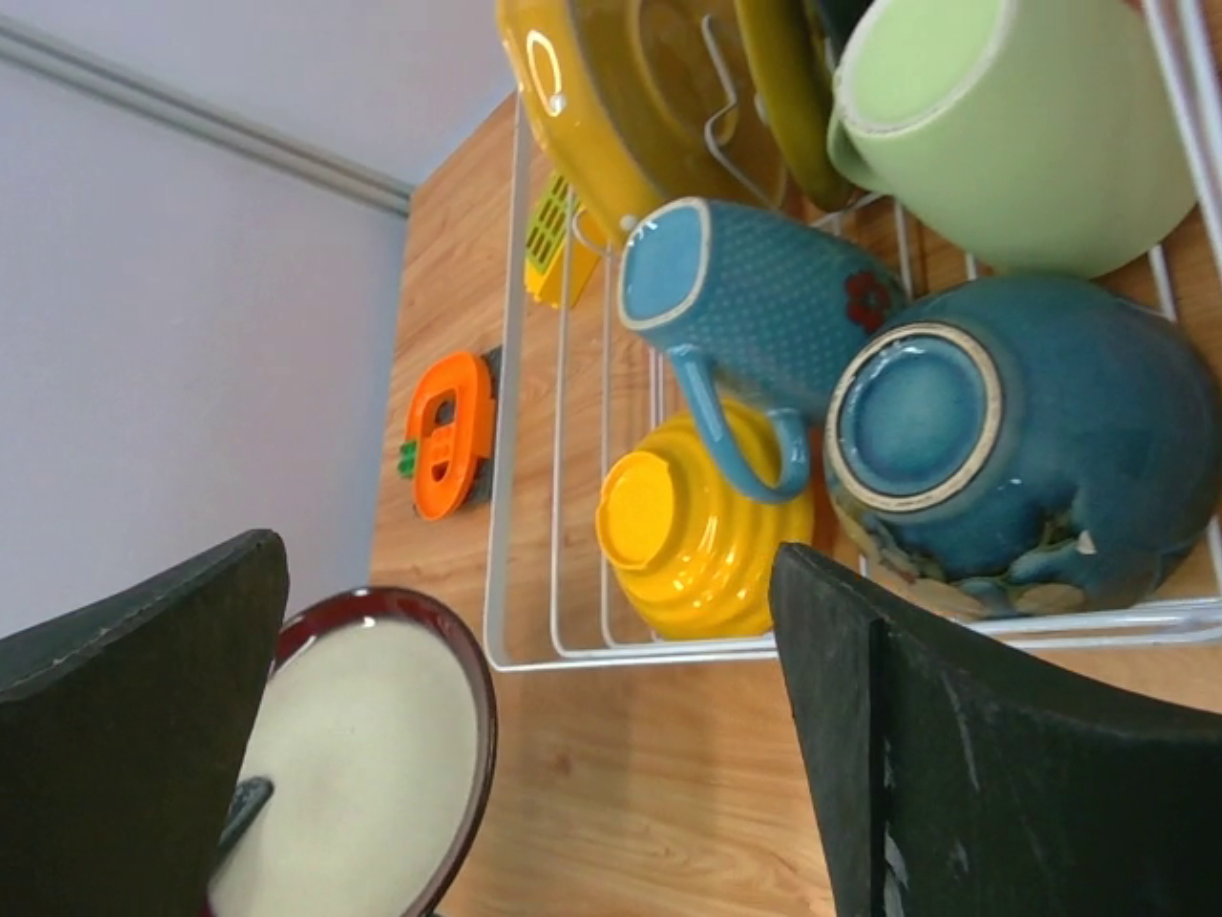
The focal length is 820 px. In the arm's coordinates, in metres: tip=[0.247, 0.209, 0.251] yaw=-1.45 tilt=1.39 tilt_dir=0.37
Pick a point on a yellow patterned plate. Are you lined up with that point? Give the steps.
Yellow patterned plate: at (623, 94)
Spot straight below the gripper: (1115, 658)
Offset right in the picture ≈ -0.065 m
Offset up in the picture ≈ 0.217 m
Picture right, in the arm's axes = (cos(yaw), sin(yaw)) = (cos(-1.45), sin(-1.45)) = (0.121, -0.993)
Picture up, in the arm's axes = (-sin(yaw), cos(yaw)) = (0.993, 0.121)
Move = offset right × picture right + offset up × picture up = -0.065 × (0.121, -0.993) + 0.217 × (0.993, 0.121) = (0.208, 0.091) m
Target = tip + move = (0.247, 0.209) + (0.208, 0.091) = (0.455, 0.300) m
Distance to move = √(0.208² + 0.091²) = 0.227 m
Lined up (within 0.02 m)? 0.227 ≥ 0.02, so no
